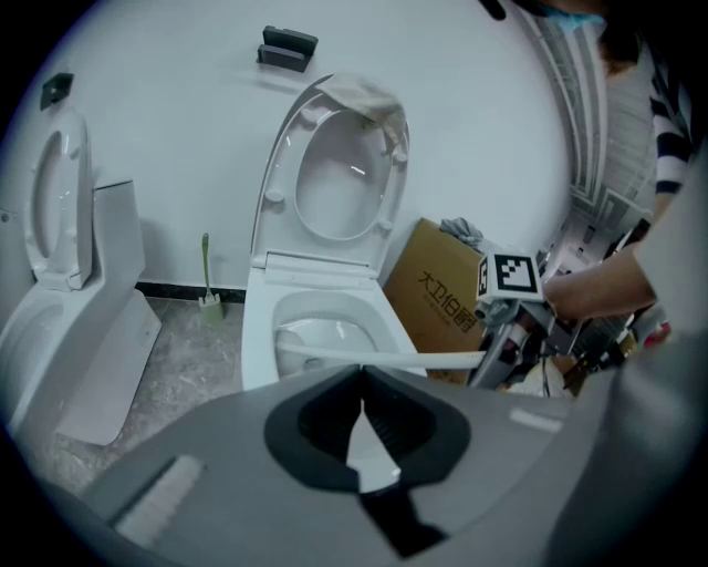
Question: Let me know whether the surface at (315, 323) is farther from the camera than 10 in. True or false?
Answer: True

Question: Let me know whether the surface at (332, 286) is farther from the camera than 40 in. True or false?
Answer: False

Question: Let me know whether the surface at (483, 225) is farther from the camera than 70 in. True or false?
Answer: False

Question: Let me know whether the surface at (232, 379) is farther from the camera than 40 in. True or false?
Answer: False

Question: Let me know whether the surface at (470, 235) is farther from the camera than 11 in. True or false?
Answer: True

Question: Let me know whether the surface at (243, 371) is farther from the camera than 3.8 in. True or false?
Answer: True

